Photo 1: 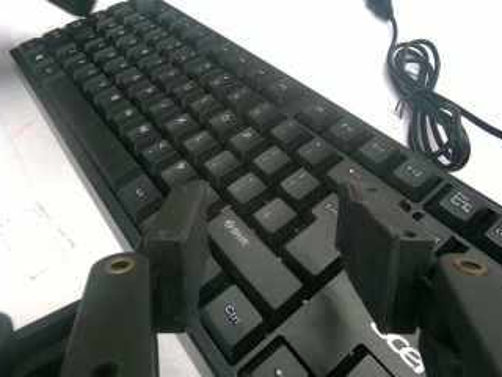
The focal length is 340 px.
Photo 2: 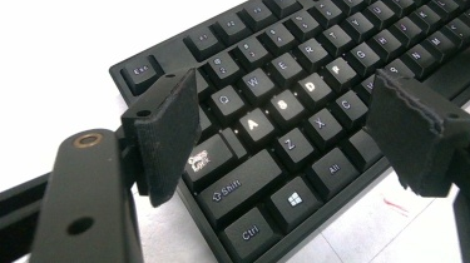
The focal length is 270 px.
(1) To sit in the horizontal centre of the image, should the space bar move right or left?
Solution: left
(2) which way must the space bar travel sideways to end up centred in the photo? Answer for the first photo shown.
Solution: right
